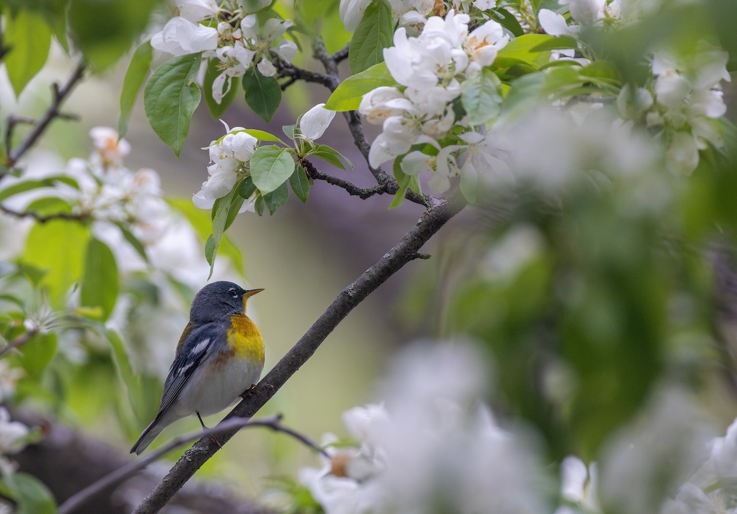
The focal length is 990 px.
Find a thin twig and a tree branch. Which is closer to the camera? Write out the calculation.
Thin twig: at (358, 128), depth ≈ 50.4 cm
Tree branch: at (45, 117), depth ≈ 62.0 cm
Compare the depths: 50.4 < 62.0
Closer: thin twig
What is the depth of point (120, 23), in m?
0.31
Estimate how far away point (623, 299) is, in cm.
30.1
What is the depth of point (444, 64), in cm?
38.8
